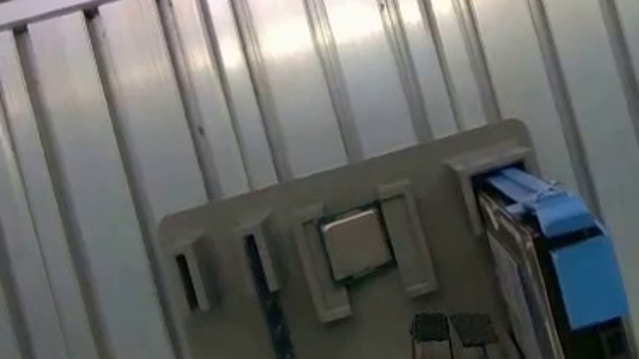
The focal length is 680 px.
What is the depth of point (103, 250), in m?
0.369
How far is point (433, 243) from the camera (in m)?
0.366
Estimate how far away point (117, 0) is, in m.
0.377
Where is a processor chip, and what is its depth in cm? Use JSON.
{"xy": [359, 245], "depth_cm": 35.7}
